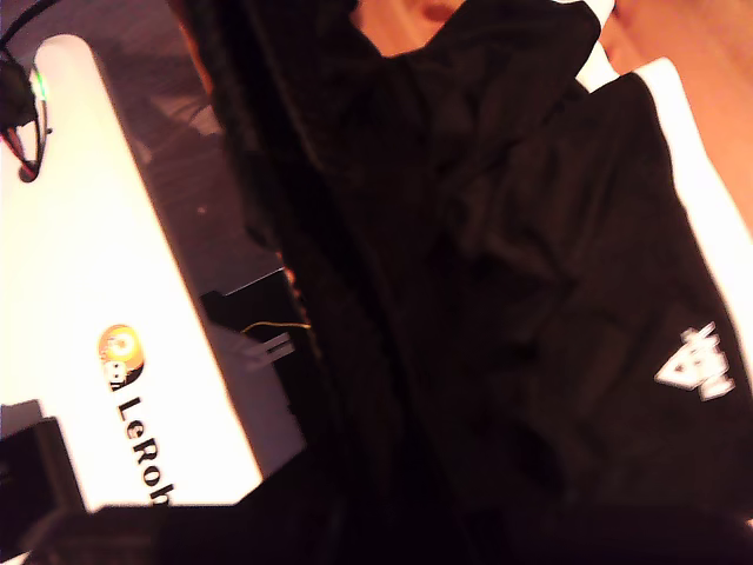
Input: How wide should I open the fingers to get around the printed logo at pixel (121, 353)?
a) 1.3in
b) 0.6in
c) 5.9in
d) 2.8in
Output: a
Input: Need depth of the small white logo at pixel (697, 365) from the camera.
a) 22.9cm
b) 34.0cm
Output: b
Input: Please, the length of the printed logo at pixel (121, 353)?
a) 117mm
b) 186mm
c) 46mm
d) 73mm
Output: c
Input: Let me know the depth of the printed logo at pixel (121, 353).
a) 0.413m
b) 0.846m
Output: a
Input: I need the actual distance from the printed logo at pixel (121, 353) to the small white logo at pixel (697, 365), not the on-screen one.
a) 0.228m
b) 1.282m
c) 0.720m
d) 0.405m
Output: d
